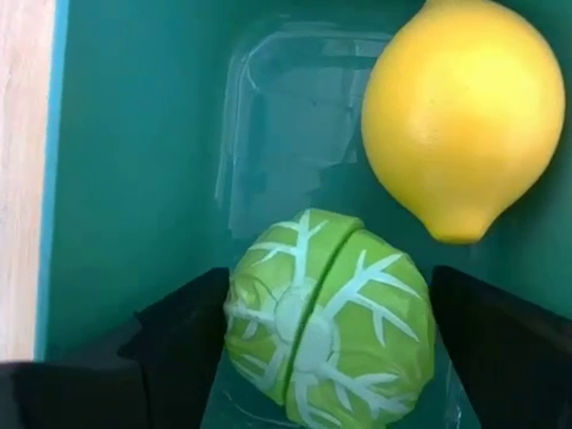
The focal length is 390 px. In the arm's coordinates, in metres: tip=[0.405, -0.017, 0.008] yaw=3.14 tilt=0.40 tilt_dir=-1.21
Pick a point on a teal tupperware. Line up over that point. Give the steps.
Teal tupperware: at (136, 142)
Going straight down, the gripper lands at: (329, 281)
Gap right in the picture ~ -0.044 m
Gap up in the picture ~ 0.036 m
Picture right, in the arm's axes = (cos(yaw), sin(yaw)) = (cos(3.14), sin(3.14)) = (-1.000, 0.002)
Picture up, in the arm's axes = (-sin(yaw), cos(yaw)) = (-0.002, -1.000)
Move = gap right * picture right + gap up * picture up = -0.044 * (-1.000, 0.002) + 0.036 * (-0.002, -1.000) = (0.044, -0.036) m
Goal = tip + move = (0.405, -0.017) + (0.044, -0.036) = (0.449, -0.053) m
Length of the move = sqrt(0.044**2 + (-0.036)**2) = 0.057 m
Lined up before the move (within 0.02 m)? 0.057 >= 0.02, so no
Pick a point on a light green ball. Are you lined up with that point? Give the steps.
Light green ball: at (325, 322)
Going straight down, the gripper lands at: (329, 281)
Gap right in the picture ~ 0.001 m
Gap up in the picture ~ -0.004 m
Picture right, in the arm's axes = (cos(yaw), sin(yaw)) = (cos(3.14), sin(3.14)) = (-1.000, 0.002)
Picture up, in the arm's axes = (-sin(yaw), cos(yaw)) = (-0.002, -1.000)
Move = gap right * picture right + gap up * picture up = 0.001 * (-1.000, 0.002) + (-0.004) * (-0.002, -1.000) = (-0.001, 0.004) m
Goal = tip + move = (0.405, -0.017) + (-0.001, 0.004) = (0.404, -0.013) m
Length of the move = sqrt((-0.001)**2 + 0.004**2) = 0.004 m
Lined up (within 0.02 m)? 0.004 < 0.02, so yes
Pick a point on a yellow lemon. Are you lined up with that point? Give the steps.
Yellow lemon: at (464, 113)
Going straight down, the gripper lands at: (329, 281)
Gap right in the picture ~ 0.029 m
Gap up in the picture ~ 0.039 m
Picture right, in the arm's axes = (cos(yaw), sin(yaw)) = (cos(3.14), sin(3.14)) = (-1.000, 0.002)
Picture up, in the arm's axes = (-sin(yaw), cos(yaw)) = (-0.002, -1.000)
Move = gap right * picture right + gap up * picture up = 0.029 * (-1.000, 0.002) + 0.039 * (-0.002, -1.000) = (-0.029, -0.039) m
Goal = tip + move = (0.405, -0.017) + (-0.029, -0.039) = (0.376, -0.056) m
Length of the move = sqrt((-0.029)**2 + (-0.039)**2) = 0.049 m
Lined up (within 0.02 m)? 0.049 >= 0.02, so no
